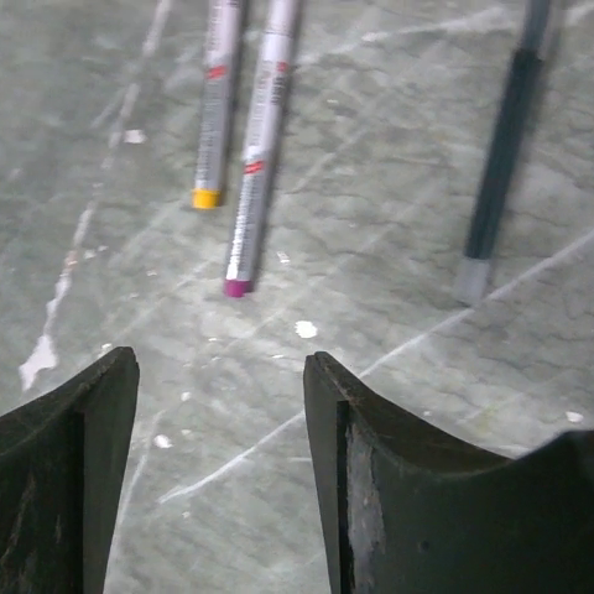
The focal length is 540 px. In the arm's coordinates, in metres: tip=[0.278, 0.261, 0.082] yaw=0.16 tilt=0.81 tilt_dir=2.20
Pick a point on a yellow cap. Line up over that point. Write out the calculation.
Yellow cap: at (203, 197)
Spot straight below the gripper: (307, 313)
Offset right in the picture ≈ -0.041 m
Offset up in the picture ≈ 0.046 m
Picture right, in the arm's axes = (cos(yaw), sin(yaw)) = (cos(0.16), sin(0.16)) = (0.987, 0.159)
Picture up, in the arm's axes = (-sin(yaw), cos(yaw)) = (-0.159, 0.987)
Move = offset right * picture right + offset up * picture up = -0.041 * (0.987, 0.159) + 0.046 * (-0.159, 0.987) = (-0.048, 0.039) m
Goal = tip + move = (0.278, 0.261) + (-0.048, 0.039) = (0.230, 0.300) m
Distance to move = sqrt((-0.048)^2 + 0.039^2) = 0.062 m
Lined up before the move (within 0.02 m)? 0.062 >= 0.02, so no
